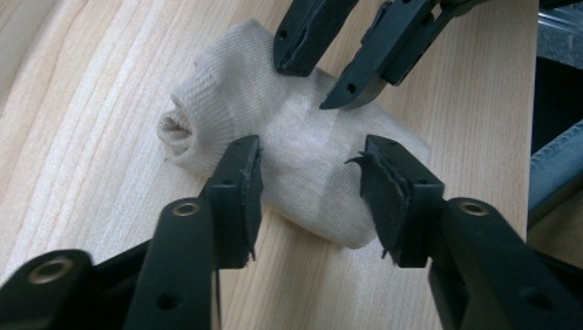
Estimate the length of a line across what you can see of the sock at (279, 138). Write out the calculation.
Physical size ~ 6.5 cm
Endpoints: (190, 76), (359, 194)
Size in the image = sqrt((359 - 190)**2 + (194 - 76)**2) = 206 px
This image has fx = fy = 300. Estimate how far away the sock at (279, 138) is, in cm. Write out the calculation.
Depth = focal length * physical size / size in the image = 300 * 6.5 / 206 = 9.5 cm
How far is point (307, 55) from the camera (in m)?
0.107
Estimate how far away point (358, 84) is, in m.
0.098
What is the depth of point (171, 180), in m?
0.125
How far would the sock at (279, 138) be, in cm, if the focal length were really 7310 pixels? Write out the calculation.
Depth = focal length * physical size / size in the image = 7310 * 6.5 / 206 = 230.7 cm
